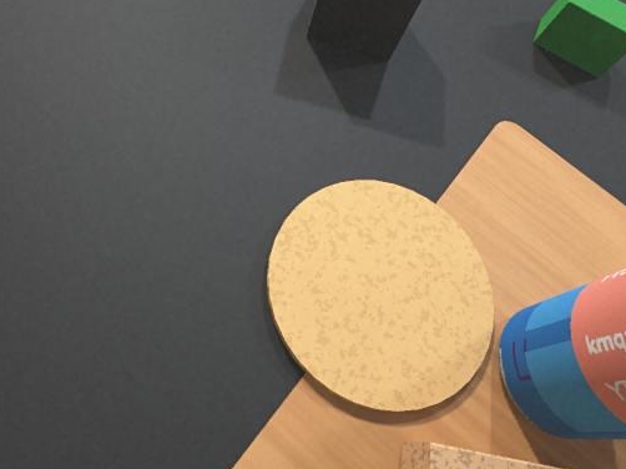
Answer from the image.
Input: distance camera the coaster at (379, 296)
(Unit: cm)
Output: That's 19.0 cm.
Input: Find the real distance, not the image one, between the block at (590, 29) and the spot at pixel (137, 124). (Unit: cm)
Output: About 25.9 cm.
Input: How far does the camera sit from the block at (590, 29)? (Unit: cm)
Output: It's about 27.2 cm away.
Input: depth from camera for the spot at pixel (200, 339)
(Unit: cm)
Output: Estimated at 17.0 cm.
Input: Tell me how far into the scene the spot at pixel (175, 379) sits, measured from the camera. (Unit: cm)
Output: Its depth is about 16.2 cm.
Input: From where this photo was taken, how far away is the spot at pixel (368, 81)? (Unit: cm)
Output: About 24.4 cm from the camera.
